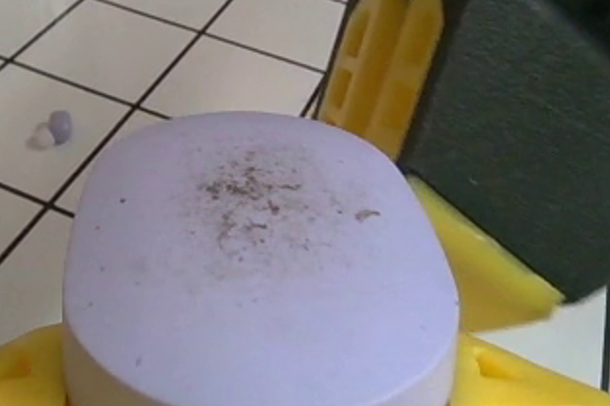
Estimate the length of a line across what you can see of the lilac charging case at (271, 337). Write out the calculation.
True size ≈ 3.5 cm
Opposite edges: (65, 337), (455, 337)
Size in pixels = 455 − 65 = 390 px
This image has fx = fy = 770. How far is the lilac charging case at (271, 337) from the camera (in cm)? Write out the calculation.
Distance = focal length × true size ÷ size in pixels = 770 × 3.5 ÷ 390 = 6.9 cm
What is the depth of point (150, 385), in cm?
6.3
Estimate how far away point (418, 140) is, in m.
0.113
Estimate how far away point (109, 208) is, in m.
0.083
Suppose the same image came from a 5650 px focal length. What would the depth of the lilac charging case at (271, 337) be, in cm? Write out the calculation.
Distance = focal length × true size ÷ size in pixels = 5650 × 3.5 ÷ 390 = 50.7 cm
